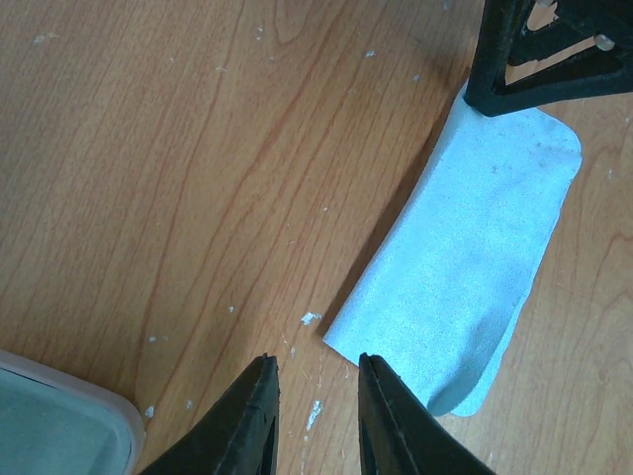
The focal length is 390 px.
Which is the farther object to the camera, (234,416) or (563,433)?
(563,433)

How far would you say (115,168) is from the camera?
14.2 centimetres

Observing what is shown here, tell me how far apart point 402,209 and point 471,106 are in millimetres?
59

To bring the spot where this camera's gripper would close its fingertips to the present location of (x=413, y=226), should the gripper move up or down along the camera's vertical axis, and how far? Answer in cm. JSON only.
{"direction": "up", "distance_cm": 4.0}

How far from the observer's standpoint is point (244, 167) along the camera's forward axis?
0.151 m

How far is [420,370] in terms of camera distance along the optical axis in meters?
0.149

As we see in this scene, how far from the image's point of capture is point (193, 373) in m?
0.135

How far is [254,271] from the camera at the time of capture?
145 mm

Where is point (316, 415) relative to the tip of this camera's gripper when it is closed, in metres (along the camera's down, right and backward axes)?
(0.029, 0.000, -0.046)

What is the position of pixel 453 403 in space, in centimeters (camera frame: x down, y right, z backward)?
(6.1, 5.2, -14.3)

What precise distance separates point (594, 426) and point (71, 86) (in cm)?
24.9

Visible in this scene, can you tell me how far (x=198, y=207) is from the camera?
145mm

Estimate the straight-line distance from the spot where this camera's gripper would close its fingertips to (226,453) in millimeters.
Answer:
42

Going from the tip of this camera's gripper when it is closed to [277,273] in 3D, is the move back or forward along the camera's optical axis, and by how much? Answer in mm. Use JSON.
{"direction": "forward", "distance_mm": 51}

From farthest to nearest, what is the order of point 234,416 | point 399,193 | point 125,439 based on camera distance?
1. point 399,193
2. point 125,439
3. point 234,416

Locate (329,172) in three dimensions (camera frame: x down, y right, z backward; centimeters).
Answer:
(-2.7, 0.7, -15.7)

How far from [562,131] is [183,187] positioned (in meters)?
0.170

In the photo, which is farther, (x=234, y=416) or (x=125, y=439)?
(x=125, y=439)

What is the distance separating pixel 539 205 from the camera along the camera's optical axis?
17.0cm

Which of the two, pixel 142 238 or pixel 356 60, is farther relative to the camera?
pixel 356 60

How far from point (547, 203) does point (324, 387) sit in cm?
12.5

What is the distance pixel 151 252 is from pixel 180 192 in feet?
0.081

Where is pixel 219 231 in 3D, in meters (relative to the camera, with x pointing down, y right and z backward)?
(-0.003, -0.035, -0.145)

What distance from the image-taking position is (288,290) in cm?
14.6

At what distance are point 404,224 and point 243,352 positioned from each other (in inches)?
3.04

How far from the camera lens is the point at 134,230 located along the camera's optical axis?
14.0 centimetres

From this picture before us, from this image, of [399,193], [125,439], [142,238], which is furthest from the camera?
[399,193]
